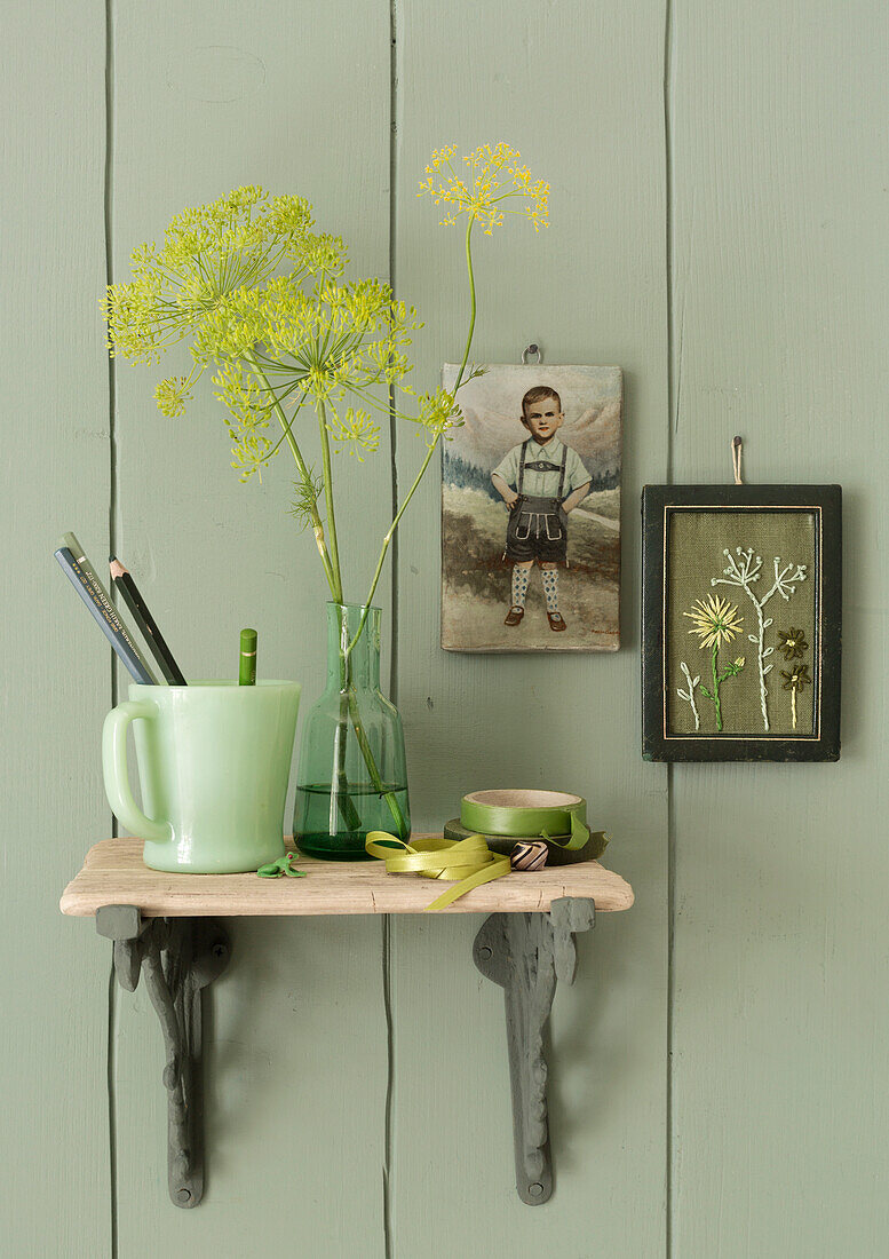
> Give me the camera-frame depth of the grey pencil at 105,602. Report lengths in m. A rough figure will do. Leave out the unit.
0.75
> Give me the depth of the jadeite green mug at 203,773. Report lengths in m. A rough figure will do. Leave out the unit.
0.74
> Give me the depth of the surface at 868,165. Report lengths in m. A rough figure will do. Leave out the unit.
0.87
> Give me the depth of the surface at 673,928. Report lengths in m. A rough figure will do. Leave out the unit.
0.86
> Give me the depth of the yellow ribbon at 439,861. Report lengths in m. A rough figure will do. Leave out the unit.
0.73
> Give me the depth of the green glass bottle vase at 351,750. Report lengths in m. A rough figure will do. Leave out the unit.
0.77
